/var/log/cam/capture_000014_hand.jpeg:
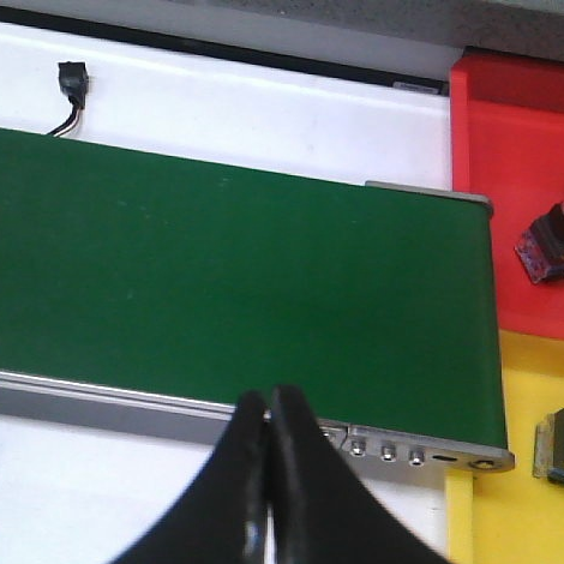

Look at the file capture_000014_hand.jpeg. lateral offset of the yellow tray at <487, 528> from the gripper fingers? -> right by 4.6 in
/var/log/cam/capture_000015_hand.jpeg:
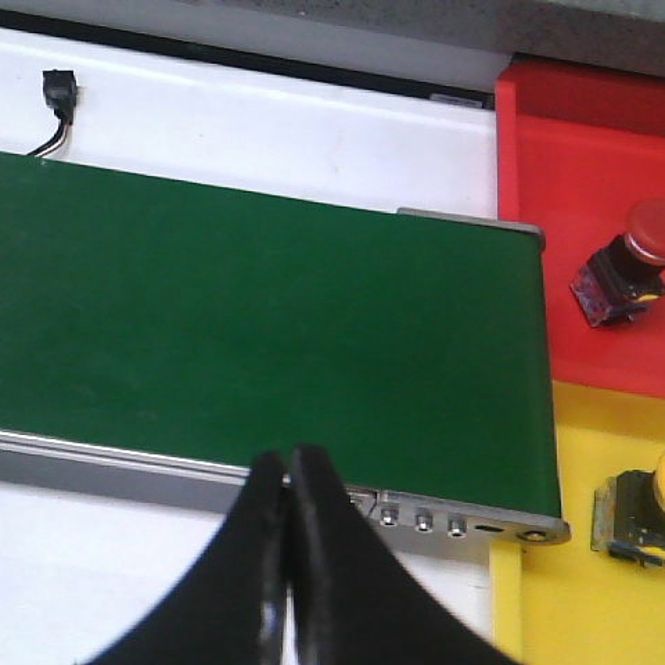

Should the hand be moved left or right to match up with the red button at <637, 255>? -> right
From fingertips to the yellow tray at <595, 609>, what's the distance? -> around 10.9 in
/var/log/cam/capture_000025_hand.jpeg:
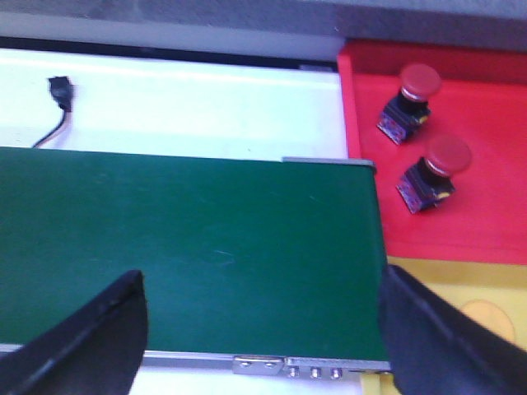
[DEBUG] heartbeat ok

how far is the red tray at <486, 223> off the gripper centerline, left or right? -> right by 8.4 in
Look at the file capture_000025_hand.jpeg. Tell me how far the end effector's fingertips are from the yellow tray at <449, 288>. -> around 11.7 in
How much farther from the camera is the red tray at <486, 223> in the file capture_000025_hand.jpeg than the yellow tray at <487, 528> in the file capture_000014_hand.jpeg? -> 2.7 in
